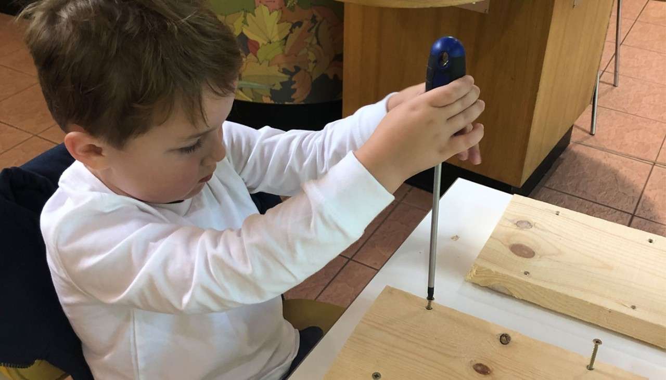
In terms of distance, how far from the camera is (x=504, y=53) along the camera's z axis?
1.68 m

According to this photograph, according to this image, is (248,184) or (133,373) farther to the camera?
(248,184)

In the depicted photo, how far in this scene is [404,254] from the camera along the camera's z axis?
0.83 metres

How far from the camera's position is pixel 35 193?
0.78 meters

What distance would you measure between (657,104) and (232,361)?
2312 mm

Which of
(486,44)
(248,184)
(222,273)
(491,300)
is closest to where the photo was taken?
(222,273)

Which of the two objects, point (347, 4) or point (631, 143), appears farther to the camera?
point (631, 143)

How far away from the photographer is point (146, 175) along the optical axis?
2.30 feet

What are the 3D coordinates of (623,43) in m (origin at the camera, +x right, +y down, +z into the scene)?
(1.40, -0.71, 3.01)

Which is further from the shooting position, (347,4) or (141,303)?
(347,4)

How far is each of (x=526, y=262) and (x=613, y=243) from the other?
0.12m

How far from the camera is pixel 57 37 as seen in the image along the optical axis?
0.62 m

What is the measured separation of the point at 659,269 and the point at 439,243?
268mm

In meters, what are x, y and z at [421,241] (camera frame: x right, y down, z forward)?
(0.12, 0.07, 0.85)

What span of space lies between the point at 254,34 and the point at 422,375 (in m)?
1.65

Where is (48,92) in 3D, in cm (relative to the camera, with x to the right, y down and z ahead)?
(-31, -11, 67)

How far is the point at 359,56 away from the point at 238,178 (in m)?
1.15

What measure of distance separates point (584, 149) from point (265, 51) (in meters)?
1.22

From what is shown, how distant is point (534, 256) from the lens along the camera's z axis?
2.57 feet

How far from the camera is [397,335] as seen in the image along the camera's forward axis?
0.67 meters

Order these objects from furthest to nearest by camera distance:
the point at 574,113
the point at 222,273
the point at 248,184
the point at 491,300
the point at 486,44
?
1. the point at 574,113
2. the point at 486,44
3. the point at 248,184
4. the point at 491,300
5. the point at 222,273

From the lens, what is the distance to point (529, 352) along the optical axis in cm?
64

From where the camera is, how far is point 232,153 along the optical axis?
0.93 m
